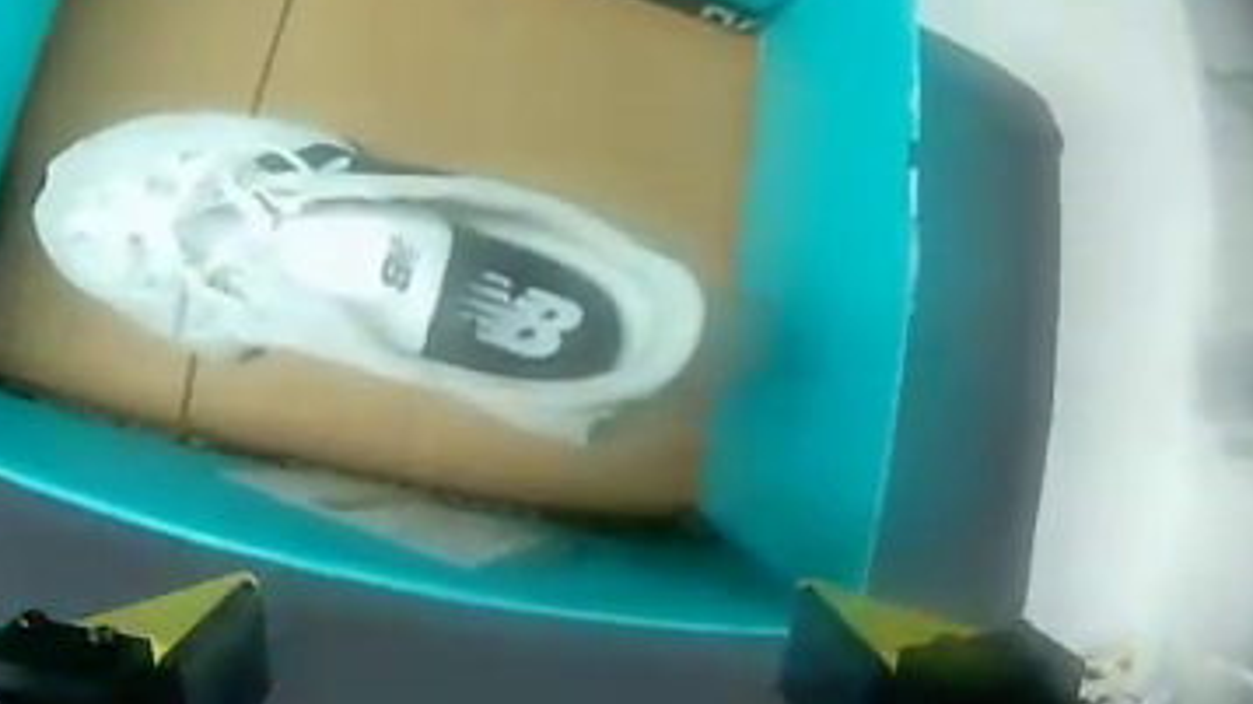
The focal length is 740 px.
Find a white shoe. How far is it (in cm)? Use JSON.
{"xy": [246, 236], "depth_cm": 25.5}
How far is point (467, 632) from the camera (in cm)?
34.0
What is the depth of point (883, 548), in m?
0.376
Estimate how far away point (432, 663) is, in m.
0.337
